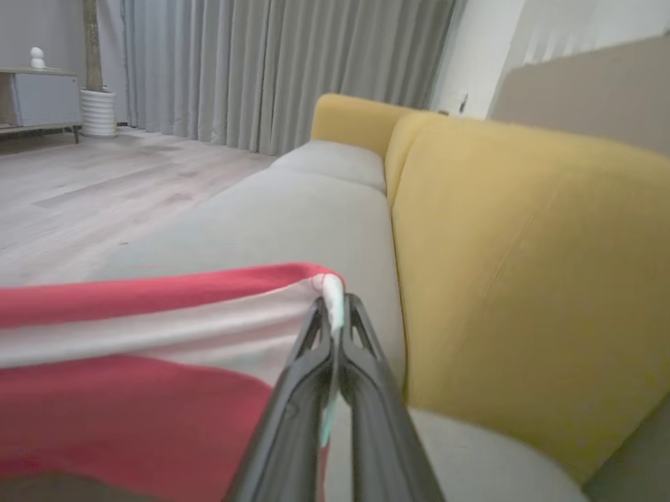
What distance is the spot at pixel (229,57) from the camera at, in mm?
About 3277 millimeters
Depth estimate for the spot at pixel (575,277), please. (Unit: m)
About 0.367 meters
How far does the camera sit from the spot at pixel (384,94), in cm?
About 327.4 centimeters
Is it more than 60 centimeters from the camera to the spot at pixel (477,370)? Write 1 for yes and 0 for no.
0
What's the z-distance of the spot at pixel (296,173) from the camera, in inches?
About 54.3 inches
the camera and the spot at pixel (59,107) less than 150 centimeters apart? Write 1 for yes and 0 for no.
0
